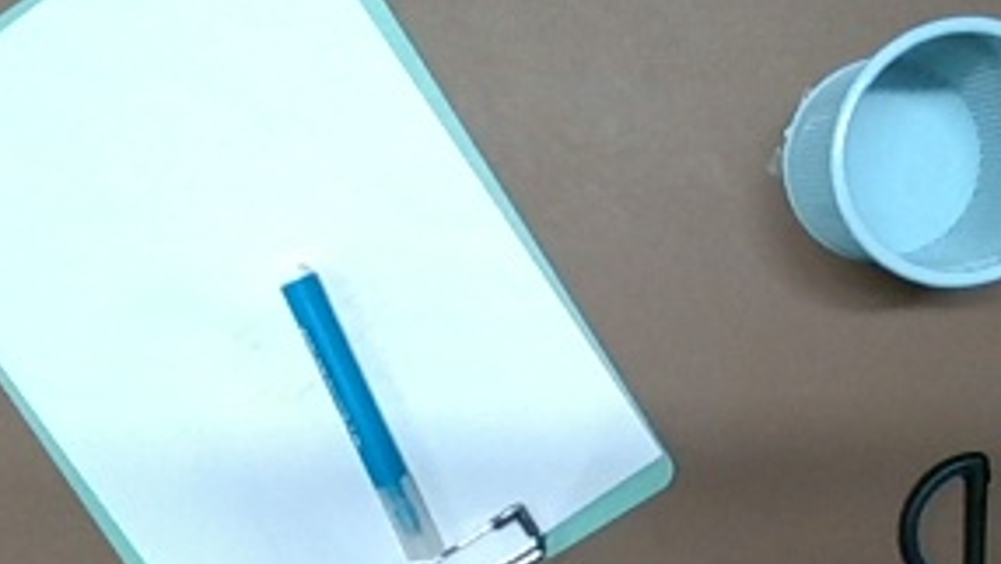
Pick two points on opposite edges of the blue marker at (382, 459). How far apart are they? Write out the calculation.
Actual size: about 13.0 cm
Opposite edges: (297, 279), (429, 558)
Size in the image = sqrt((429 - 297)^2 + (558 - 279)^2) = 309 px
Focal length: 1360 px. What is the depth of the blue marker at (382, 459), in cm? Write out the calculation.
Distance = focal length * actual size / size in the image = 1360 * 13.0 / 309 = 57.2 cm
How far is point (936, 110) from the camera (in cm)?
54.0
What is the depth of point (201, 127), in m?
0.555
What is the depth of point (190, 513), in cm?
58.1
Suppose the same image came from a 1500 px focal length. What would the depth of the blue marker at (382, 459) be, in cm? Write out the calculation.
Distance = focal length * actual size / size in the image = 1500 * 13.0 / 309 = 63.1 cm
